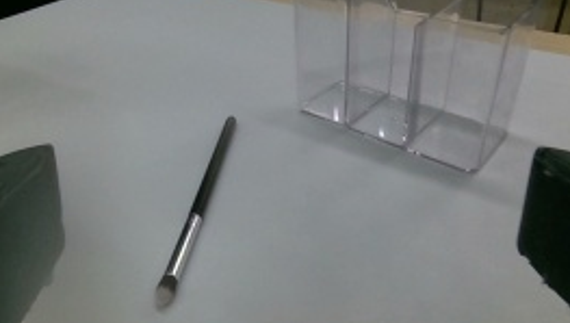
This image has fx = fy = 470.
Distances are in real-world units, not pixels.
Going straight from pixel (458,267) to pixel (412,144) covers 9 cm.
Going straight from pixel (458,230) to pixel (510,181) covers 5 cm.
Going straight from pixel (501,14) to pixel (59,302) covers 27 cm.
